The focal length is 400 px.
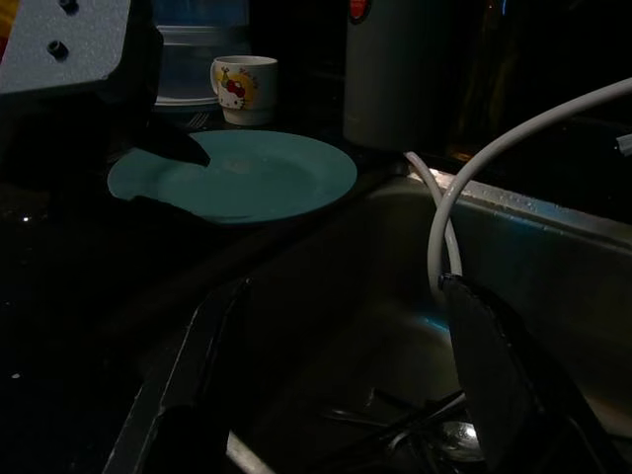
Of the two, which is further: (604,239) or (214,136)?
(214,136)

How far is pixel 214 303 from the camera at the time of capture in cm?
8.8

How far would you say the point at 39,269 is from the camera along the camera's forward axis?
0.846ft

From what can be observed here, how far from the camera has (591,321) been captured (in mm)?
411

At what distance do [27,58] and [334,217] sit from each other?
286mm

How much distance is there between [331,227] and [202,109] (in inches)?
12.80

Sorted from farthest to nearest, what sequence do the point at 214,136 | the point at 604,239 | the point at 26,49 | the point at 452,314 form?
1. the point at 214,136
2. the point at 604,239
3. the point at 26,49
4. the point at 452,314

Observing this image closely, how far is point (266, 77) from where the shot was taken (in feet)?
1.738

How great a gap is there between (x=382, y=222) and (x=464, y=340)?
369 millimetres

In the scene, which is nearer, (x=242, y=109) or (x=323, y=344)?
(x=323, y=344)

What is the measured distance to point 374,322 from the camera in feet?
1.695

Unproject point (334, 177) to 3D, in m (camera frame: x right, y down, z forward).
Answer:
(0.020, -0.047, 0.388)

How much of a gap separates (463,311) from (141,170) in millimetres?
346

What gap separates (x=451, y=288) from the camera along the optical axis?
0.339 feet

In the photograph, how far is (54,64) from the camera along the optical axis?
0.170 m

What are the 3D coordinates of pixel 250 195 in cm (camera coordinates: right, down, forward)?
(-5.8, -2.9, 36.9)

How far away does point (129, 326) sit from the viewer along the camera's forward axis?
249 millimetres

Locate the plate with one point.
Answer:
[247,178]
